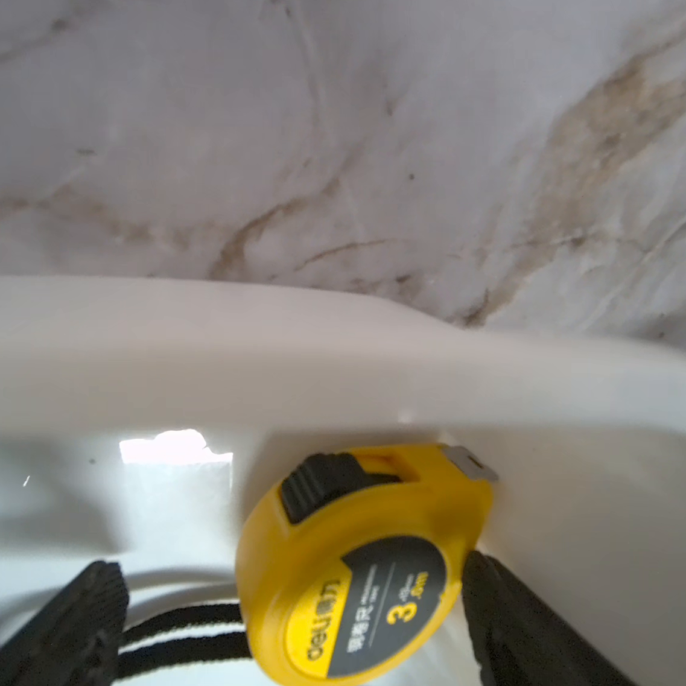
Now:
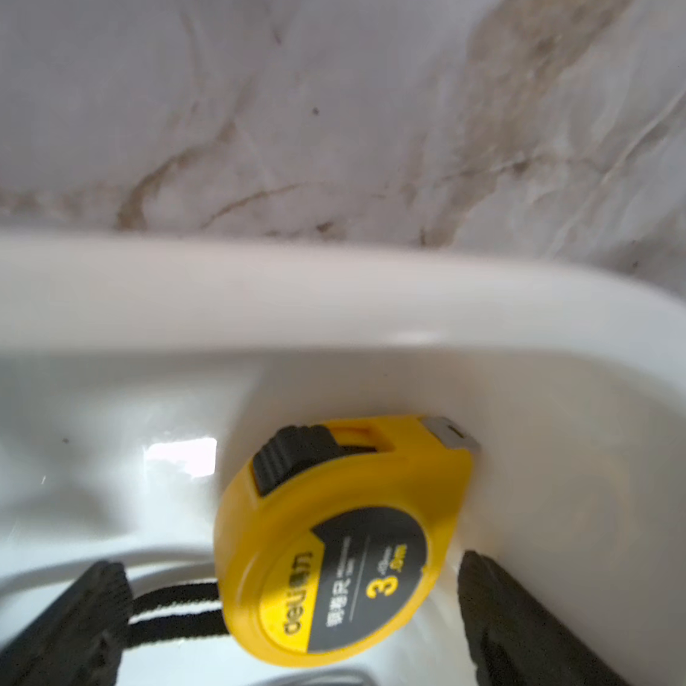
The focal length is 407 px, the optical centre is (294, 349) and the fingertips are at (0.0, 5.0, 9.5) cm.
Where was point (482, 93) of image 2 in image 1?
[555, 175]
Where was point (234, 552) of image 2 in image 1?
[262, 578]
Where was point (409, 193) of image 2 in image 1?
[480, 256]
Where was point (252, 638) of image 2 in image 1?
[275, 664]
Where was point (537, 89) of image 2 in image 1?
[600, 176]
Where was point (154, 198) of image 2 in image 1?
[257, 240]
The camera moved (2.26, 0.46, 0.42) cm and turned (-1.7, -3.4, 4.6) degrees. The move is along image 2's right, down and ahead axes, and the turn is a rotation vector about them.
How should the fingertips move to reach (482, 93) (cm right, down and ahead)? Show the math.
In image 1: (555, 175)
Lens distortion: small
Corrected for the turn = (555, 175) rotated by (1.7, 3.4, -4.6) degrees = (578, 130)
Parallax in x = 578 - 482 = 96 px
Pixels from centre = 578 - 294 = 284 px
Depth = (focal length * move right - pixels from centre * move ahead) / parallax = (407 * 2.26 - 284 * 0.42) / 96 = (919.82 - 119.28) / 96 = 800.54 / 96 = 8.3 cm
Right of the camera ~ 3.9 cm
Down from the camera ~ -4.9 cm
From the fingertips = (right, down, depth) - fingertips = (3.9, -4.9, 8.3) - (0.0, 5.0, 9.5) = (3.9, -9.9, -1.2) cm
Would closing now pinch that exact spot? no
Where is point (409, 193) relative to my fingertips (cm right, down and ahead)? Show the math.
In image 1: (480, 256)
Lens distortion: small
Corrected for the turn = (480, 256) rotated by (1.7, 3.4, -4.6) degrees = (503, 224)
Parallax in x = 503 - 409 = 94 px
Pixels from centre = 503 - 294 = 209 px
Depth = (focal length * move right - pixels from centre * move ahead) / parallax = (407 * 2.26 - 209 * 0.42) / 94 = (919.82 - 87.78) / 94 = 832.04 / 94 = 8.9 cm
Right of the camera ~ 2.5 cm
Down from the camera ~ -3.2 cm
From the fingertips = (right, down, depth) - fingertips = (2.5, -3.2, 8.9) - (0.0, 5.0, 9.5) = (2.5, -8.2, -0.6) cm
Would closing now pinch that exact spot? no
